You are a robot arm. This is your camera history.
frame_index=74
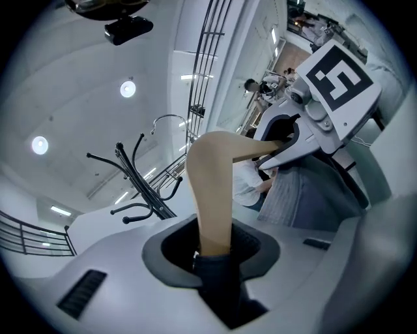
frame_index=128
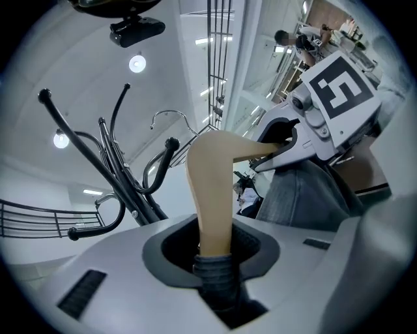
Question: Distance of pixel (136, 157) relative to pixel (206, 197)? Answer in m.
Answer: about 6.175 m

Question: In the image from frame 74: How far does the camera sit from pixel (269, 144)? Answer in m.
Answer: about 0.129 m

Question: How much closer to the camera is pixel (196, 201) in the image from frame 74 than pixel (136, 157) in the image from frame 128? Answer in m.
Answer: 4.654 m

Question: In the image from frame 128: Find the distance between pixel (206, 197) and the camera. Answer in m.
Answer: about 0.091 m

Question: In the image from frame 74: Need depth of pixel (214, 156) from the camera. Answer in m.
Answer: about 0.101 m

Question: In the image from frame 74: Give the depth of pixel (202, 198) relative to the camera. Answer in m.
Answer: about 0.084 m

